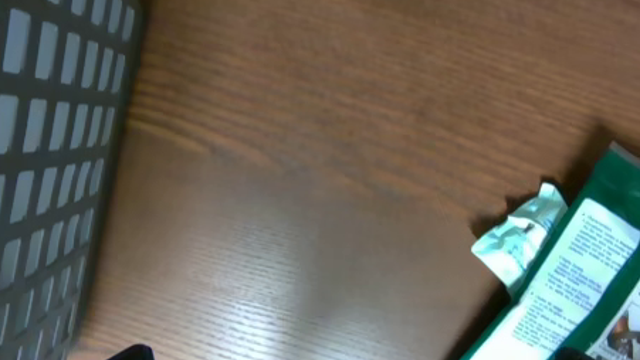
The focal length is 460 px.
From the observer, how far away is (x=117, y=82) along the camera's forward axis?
1.095 ft

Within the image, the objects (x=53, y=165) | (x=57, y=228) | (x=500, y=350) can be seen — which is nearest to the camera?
(x=53, y=165)

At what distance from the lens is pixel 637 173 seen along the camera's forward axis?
32.5 cm

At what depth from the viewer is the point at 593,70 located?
357 mm

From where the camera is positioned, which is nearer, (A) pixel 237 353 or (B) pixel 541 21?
(B) pixel 541 21

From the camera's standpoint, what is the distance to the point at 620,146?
0.354m

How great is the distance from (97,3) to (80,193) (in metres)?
0.120

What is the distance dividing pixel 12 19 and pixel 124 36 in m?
0.127

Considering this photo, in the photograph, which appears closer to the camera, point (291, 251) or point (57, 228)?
point (57, 228)

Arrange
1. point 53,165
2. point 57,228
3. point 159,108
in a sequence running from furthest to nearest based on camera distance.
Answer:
point 159,108 → point 57,228 → point 53,165

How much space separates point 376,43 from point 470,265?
0.196 metres

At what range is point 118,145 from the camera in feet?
1.219

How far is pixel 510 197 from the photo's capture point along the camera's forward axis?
368mm

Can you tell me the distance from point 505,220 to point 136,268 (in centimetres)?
30.8

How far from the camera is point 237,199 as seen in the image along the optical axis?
37.8cm

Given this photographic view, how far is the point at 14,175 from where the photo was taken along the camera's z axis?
231 mm

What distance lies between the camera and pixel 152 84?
1.224 ft

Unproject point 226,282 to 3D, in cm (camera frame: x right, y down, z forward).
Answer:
(-7.8, 8.6, 38.5)

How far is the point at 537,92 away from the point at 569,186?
81 millimetres

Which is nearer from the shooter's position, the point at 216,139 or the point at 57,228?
the point at 57,228

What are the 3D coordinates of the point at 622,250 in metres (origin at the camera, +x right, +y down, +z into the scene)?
(0.224, 0.052, 0.323)

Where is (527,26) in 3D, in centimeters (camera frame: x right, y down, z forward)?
(16.2, -12.0, 35.7)

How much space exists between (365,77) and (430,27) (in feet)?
0.207
